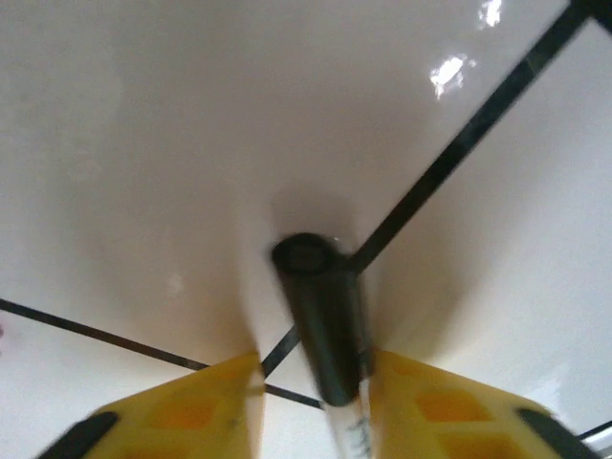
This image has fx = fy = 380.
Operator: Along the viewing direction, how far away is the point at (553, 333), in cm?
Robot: approximately 8.5 centimetres
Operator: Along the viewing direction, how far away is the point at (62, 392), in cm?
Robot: approximately 10.2 centimetres
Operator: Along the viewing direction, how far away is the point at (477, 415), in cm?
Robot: approximately 6.4 centimetres
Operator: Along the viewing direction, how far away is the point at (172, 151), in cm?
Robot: approximately 5.9 centimetres
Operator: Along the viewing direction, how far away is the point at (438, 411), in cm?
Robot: approximately 7.0 centimetres
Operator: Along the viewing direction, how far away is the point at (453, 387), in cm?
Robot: approximately 7.1 centimetres
